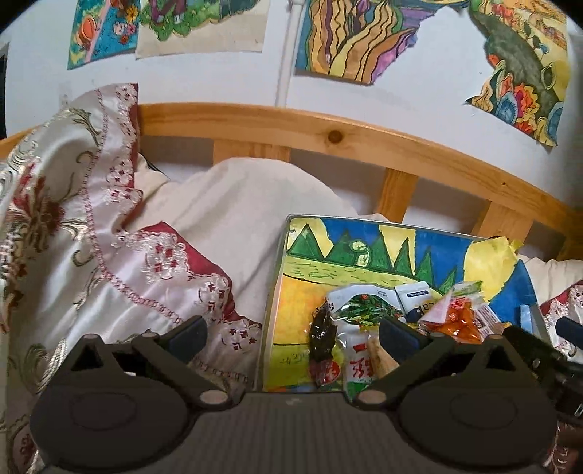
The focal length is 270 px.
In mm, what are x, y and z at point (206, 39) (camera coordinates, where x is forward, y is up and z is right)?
(331, 361, -147)

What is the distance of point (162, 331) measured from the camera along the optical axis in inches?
7.66

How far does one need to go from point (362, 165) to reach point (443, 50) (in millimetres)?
257

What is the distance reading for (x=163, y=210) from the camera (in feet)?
0.950

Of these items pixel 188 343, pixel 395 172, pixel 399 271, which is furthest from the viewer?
pixel 395 172

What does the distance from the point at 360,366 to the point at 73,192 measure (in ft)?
1.205

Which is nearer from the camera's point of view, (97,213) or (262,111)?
(97,213)

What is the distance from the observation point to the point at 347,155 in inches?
13.98

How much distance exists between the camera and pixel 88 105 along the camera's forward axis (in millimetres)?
230

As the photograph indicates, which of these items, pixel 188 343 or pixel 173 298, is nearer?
pixel 188 343

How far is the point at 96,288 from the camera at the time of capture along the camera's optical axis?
19.9 cm

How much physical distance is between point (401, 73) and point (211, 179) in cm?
33.2

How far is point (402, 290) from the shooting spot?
30.2cm

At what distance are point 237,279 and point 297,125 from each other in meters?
0.222

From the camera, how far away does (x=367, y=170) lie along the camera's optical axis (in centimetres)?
37.4

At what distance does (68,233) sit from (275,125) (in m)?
0.299

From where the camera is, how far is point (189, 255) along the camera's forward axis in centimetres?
25.9

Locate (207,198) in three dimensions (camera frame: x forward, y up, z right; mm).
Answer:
(307, 66, -102)

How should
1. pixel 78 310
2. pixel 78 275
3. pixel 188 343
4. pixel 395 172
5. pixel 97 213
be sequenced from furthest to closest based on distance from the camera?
pixel 395 172, pixel 97 213, pixel 78 275, pixel 78 310, pixel 188 343

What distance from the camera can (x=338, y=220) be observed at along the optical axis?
34.4 centimetres

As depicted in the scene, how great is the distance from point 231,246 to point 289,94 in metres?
0.264

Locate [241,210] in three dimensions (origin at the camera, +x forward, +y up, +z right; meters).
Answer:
(0.318, 0.051, -0.062)
